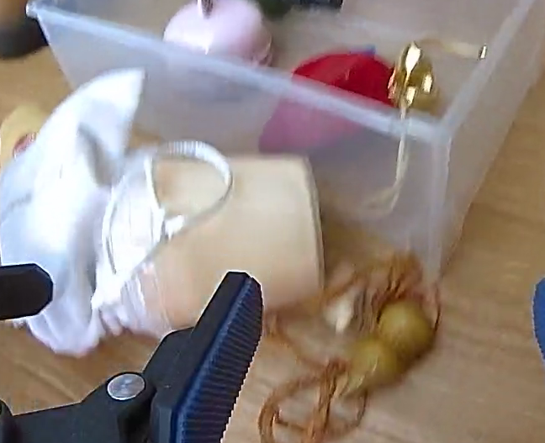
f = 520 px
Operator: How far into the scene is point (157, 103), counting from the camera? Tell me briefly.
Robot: I'd say 9.7 inches.
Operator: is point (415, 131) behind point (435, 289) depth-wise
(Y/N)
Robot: N
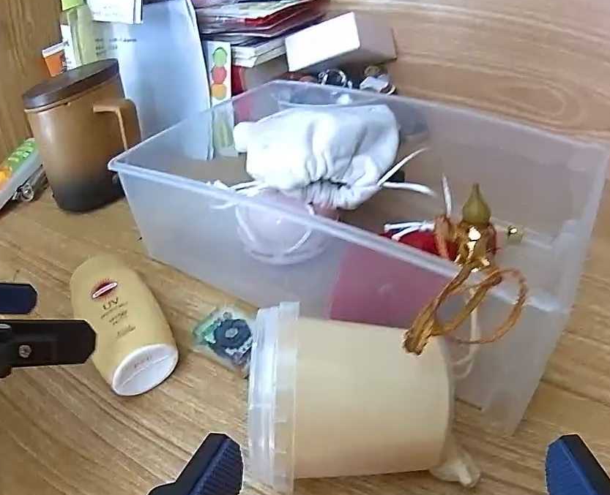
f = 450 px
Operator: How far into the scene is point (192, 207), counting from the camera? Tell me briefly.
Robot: I'd say 8.9 inches.
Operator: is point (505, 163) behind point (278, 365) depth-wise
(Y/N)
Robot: Y
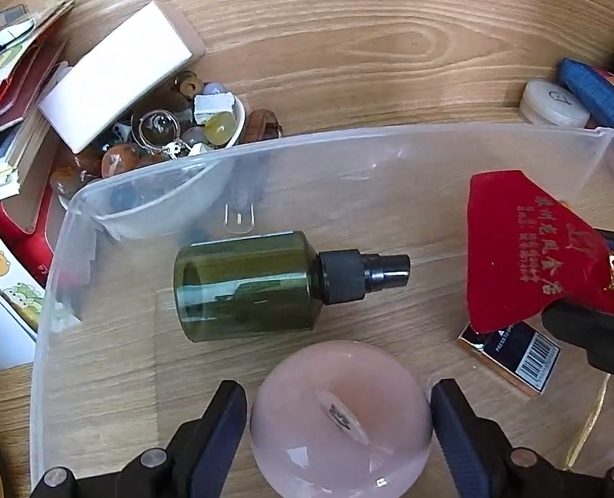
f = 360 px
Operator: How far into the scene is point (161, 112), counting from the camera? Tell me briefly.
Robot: I'd say 6.3 inches.
